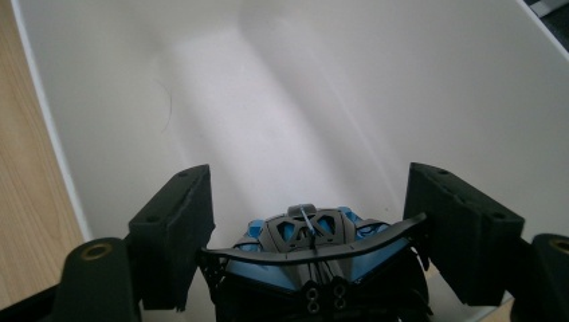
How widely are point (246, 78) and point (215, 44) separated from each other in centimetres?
4.6

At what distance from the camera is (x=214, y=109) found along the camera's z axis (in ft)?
0.840

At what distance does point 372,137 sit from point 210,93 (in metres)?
0.149

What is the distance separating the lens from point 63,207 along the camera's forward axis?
218 millimetres

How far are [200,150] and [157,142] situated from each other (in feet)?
0.118

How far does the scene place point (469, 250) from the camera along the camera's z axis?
0.071m

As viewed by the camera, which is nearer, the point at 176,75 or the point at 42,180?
the point at 42,180

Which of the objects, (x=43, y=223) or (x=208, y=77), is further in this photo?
(x=208, y=77)

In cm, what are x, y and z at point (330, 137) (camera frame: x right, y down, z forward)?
(4.1, -2.1, 25.9)

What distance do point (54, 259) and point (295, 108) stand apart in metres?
0.218

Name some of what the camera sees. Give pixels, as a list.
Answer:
- blue-and-black toy car (316, 259)

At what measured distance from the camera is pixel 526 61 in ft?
0.431

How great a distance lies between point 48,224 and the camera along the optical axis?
213mm

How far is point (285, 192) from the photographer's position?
9.42 inches

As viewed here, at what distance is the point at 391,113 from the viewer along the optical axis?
23.4cm

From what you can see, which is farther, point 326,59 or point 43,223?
point 326,59

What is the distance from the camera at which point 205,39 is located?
0.275 metres

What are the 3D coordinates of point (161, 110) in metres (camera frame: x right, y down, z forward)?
(-0.105, -0.043, 0.250)
